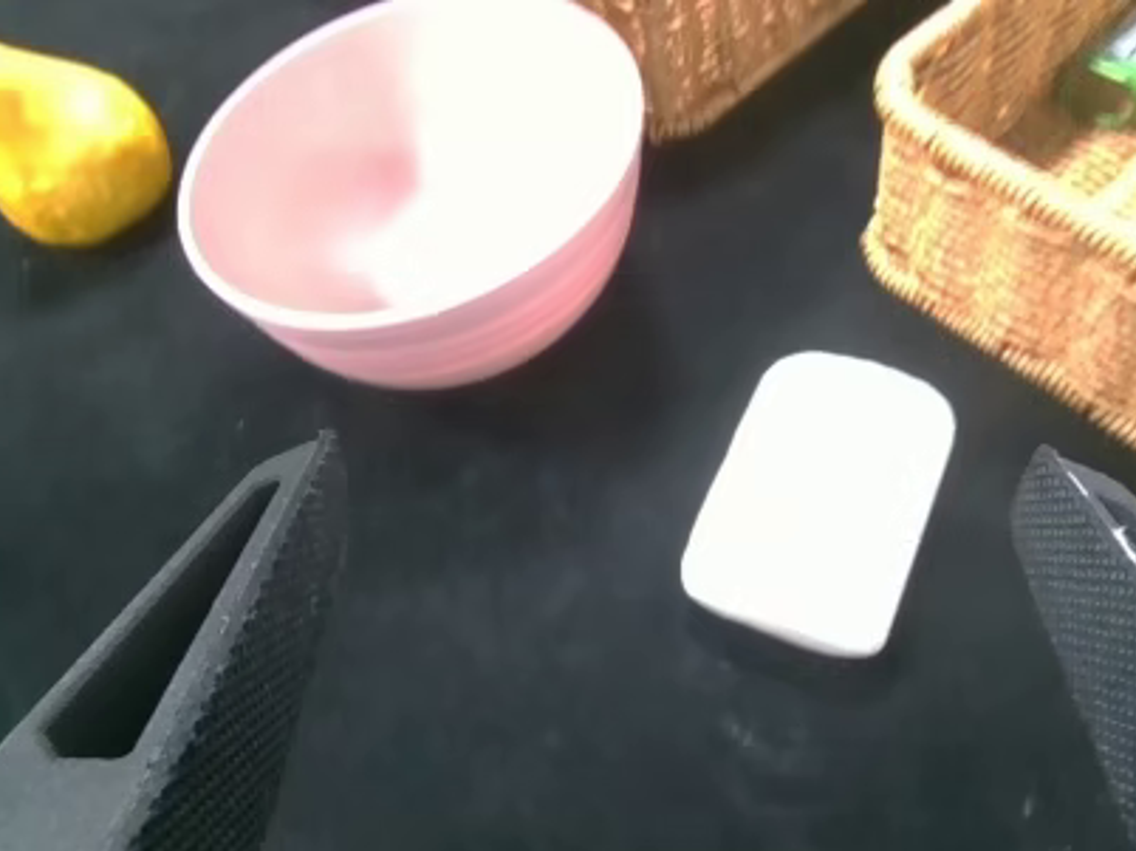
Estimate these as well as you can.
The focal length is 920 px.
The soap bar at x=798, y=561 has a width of 5.9 cm.
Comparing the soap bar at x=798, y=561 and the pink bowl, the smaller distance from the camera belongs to the soap bar.
